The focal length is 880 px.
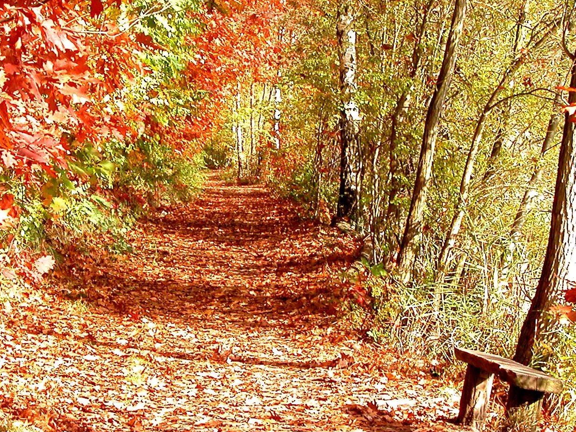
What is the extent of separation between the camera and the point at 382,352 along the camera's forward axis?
10447 millimetres

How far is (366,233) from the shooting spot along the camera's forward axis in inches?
625

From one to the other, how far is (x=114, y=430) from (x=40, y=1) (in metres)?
4.49

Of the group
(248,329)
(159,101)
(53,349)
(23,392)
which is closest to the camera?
(23,392)

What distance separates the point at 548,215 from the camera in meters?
12.2

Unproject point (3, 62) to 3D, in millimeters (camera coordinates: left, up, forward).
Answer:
(1198, 648, 3596)

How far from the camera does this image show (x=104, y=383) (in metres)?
8.23

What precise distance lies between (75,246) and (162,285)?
1.53 metres

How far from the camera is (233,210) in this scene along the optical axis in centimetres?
2614

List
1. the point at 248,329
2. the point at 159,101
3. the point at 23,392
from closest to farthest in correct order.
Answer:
the point at 23,392 → the point at 248,329 → the point at 159,101

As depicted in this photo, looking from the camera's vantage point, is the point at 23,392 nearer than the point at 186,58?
Yes

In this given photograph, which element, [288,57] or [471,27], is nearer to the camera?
[471,27]

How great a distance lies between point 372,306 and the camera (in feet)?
38.6

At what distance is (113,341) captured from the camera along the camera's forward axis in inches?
392

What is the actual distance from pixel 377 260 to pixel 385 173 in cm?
167

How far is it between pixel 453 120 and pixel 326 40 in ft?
14.5

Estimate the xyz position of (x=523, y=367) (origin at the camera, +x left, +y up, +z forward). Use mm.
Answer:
(-1632, -1062, 6438)

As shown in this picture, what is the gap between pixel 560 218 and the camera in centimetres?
662

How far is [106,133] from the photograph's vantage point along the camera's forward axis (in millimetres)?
9383

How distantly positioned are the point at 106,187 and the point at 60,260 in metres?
2.76

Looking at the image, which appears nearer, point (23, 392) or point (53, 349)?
point (23, 392)

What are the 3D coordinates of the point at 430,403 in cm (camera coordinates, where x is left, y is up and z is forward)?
(-133, -177, 862)

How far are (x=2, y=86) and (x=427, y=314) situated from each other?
286 inches
